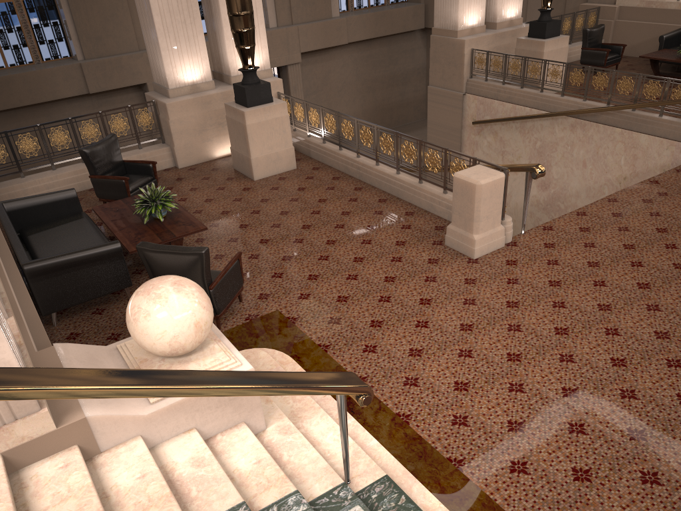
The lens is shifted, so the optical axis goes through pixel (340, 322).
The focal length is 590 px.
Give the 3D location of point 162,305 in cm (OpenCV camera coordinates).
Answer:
(-99, -10, 327)

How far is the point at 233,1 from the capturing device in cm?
739

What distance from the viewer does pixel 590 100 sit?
1053cm

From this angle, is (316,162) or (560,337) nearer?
(560,337)

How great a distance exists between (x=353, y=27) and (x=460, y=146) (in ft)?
23.8

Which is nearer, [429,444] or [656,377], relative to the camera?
[429,444]

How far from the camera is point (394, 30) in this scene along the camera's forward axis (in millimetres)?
17793

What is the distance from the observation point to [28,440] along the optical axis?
2897mm

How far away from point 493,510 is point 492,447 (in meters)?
0.51

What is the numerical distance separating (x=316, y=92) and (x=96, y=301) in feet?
45.6

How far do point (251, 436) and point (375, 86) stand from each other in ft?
57.7

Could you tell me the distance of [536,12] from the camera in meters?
15.2

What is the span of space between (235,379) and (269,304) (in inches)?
116

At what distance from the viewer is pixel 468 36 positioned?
445 inches

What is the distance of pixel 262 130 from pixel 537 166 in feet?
12.9

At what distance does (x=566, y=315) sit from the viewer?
5117 mm

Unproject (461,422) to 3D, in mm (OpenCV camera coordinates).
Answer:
(856, 705, 4131)

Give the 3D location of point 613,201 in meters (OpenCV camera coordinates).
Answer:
(3.24, -1.43, 6.95)

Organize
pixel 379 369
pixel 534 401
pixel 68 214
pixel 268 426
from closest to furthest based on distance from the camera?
pixel 268 426, pixel 534 401, pixel 379 369, pixel 68 214

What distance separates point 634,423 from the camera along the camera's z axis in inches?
158

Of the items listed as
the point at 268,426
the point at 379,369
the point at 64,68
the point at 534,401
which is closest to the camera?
the point at 268,426

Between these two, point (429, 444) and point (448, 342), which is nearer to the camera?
point (429, 444)

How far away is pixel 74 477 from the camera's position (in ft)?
9.39
